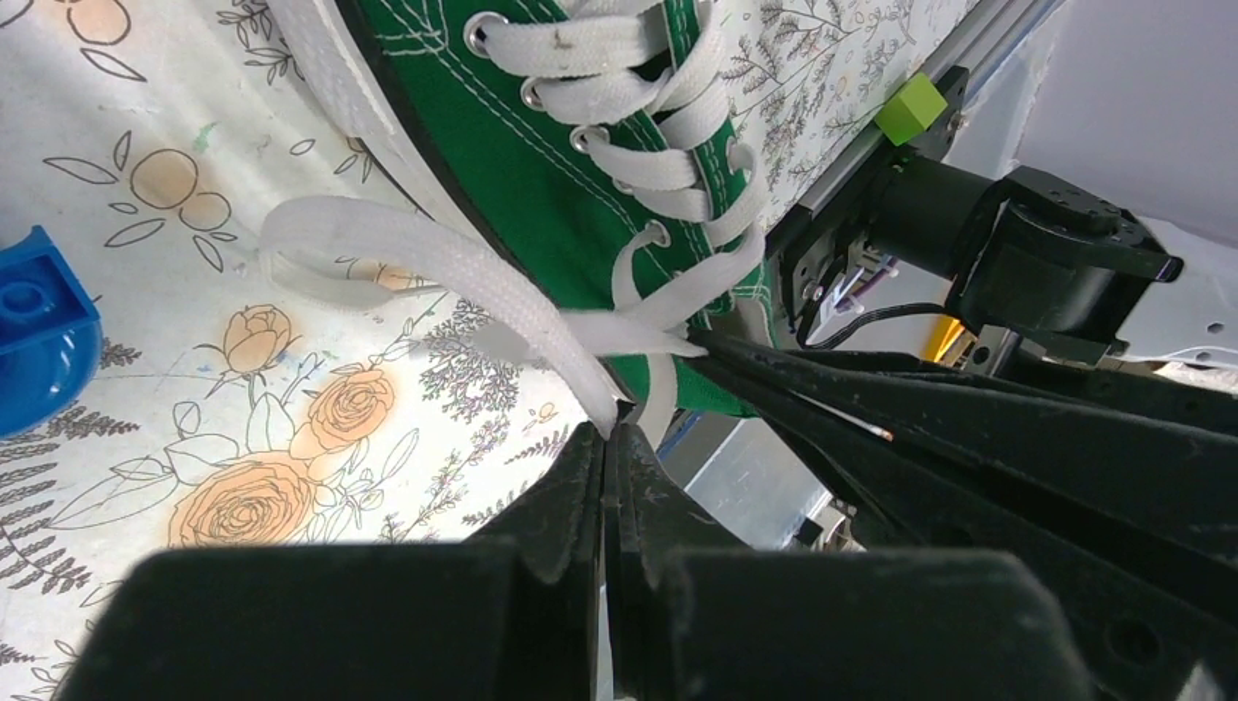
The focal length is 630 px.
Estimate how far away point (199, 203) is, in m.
0.134
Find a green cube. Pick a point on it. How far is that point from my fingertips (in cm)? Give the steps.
Where the fingertips would meet: at (612, 436), depth: about 14.9 cm
Green cube: at (913, 108), depth: about 35.6 cm
Ahead = object depth - fingertip depth = 35.6 - 14.9 = 20.7 cm
Right of the fingertips: about 16.9 cm
Down from the fingertips: about -16.1 cm
Distance = sqrt(ahead^2 + right^2 + down^2) = sqrt(20.7^2 + 16.9^2 + (-16.1)^2) = 31.2 cm
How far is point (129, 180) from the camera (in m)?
0.123
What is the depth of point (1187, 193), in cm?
57.4
